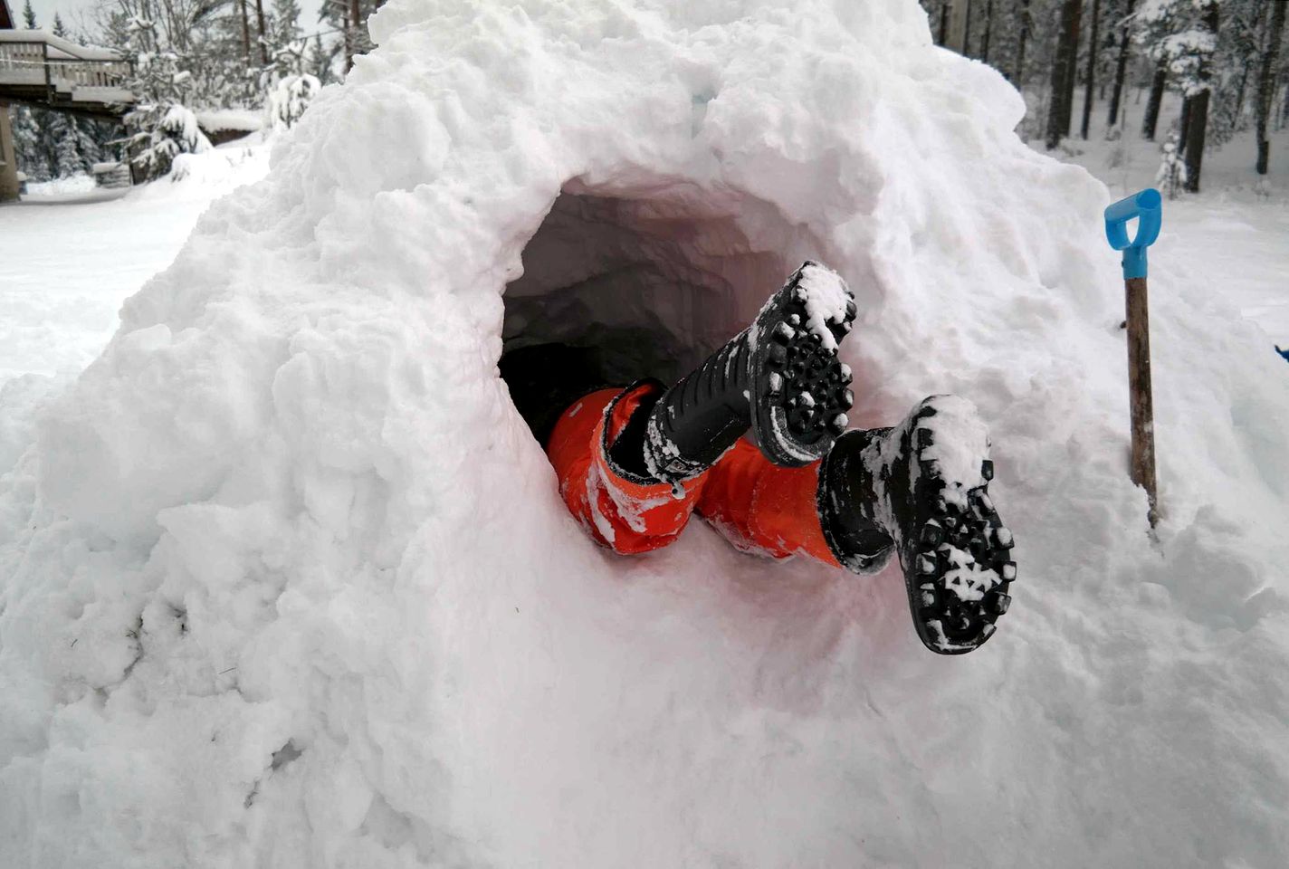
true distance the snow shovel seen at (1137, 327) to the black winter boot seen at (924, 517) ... 0.539 meters.
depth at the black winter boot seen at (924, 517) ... 1.066 meters.
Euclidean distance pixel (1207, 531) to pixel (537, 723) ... 0.981 meters.
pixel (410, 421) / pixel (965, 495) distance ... 0.720 meters.
